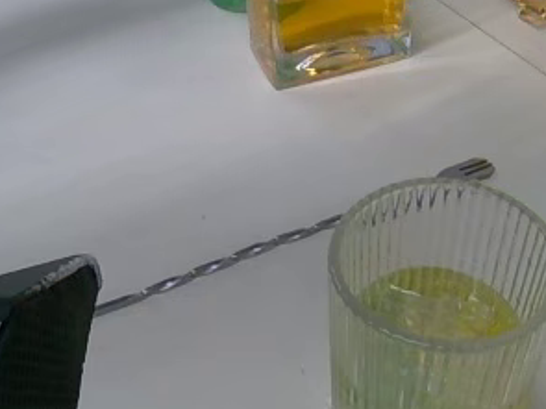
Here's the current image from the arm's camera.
### Does the gap between the lens and the point at (448, 352) exceed 30 cm?
No.

### Distance between the point at (261, 174) and the point at (430, 276) please
I need it in cm. Digits only.
15.0

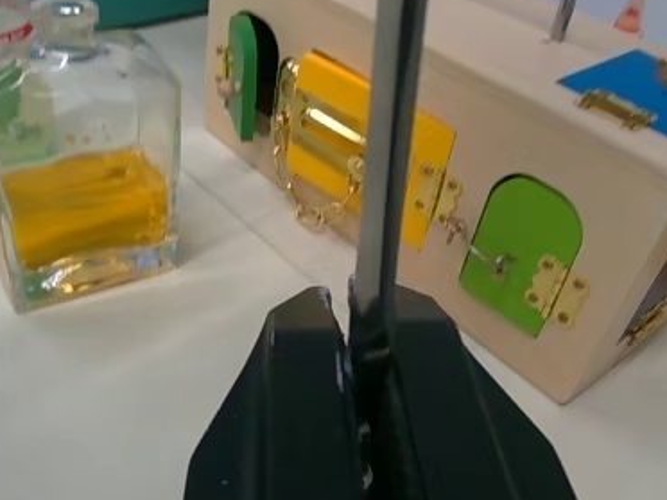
### Does the gap between the lens and the point at (608, 239) exceed 70 cm?
No.

### Distance between the point at (277, 67) and the point at (551, 201) please
I need it in cm. Digits only.
19.1

